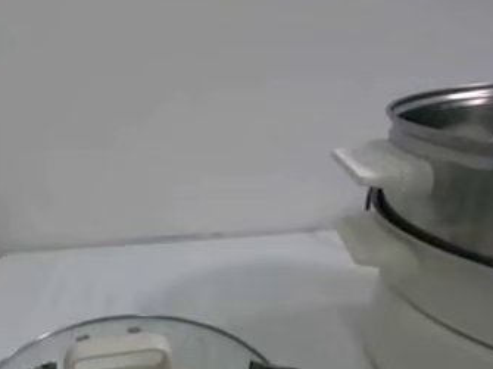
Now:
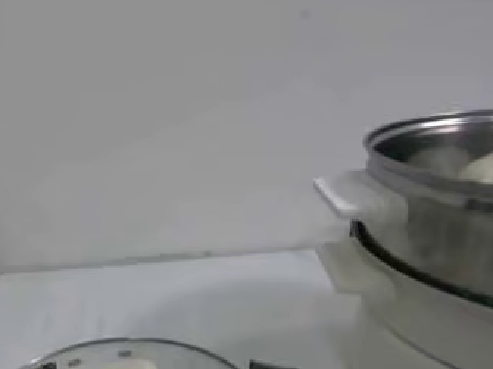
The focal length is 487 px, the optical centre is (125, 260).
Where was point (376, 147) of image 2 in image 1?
[400, 115]
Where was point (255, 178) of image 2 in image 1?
[268, 157]
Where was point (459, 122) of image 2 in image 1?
[487, 94]
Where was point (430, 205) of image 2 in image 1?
[457, 170]
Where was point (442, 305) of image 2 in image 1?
[467, 275]
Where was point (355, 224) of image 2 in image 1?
[375, 194]
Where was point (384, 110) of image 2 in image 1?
[404, 88]
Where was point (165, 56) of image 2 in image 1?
[178, 29]
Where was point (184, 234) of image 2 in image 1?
[195, 214]
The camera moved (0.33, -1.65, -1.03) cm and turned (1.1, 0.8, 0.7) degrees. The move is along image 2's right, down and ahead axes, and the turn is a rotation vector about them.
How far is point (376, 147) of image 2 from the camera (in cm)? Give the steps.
In image 1: (400, 115)
Lens distortion: small
Without the rotation = (400, 115) rotated by (-1.1, -0.8, -0.7) degrees = (388, 123)
Disparity in y = 123 − 147 = -24 px
Pixels from centre = 123 − 260 = -137 px
Depth = (focal length × move down − pixels from centre × move ahead) / disparity = (487 × (-1.65) − (-137) × (-1.03)) / (-24) = (-803.55 − 141.11) / (-24) = -944.66 / (-24) = 39.4 cm
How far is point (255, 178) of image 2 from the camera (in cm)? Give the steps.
In image 1: (268, 157)
Lens distortion: small
Without the rotation = (268, 157) rotated by (-1.1, -0.8, -0.7) degrees = (259, 165)
Disparity in y = 165 − 178 = -13 px
Pixels from centre = 165 − 260 = -95 px
Depth = (focal length × move down − pixels from centre × move ahead) / disparity = (487 × (-1.65) − (-95) × (-1.03)) / (-13) = (-803.55 − 97.85) / (-13) = -901.4 / (-13) = 69.3 cm
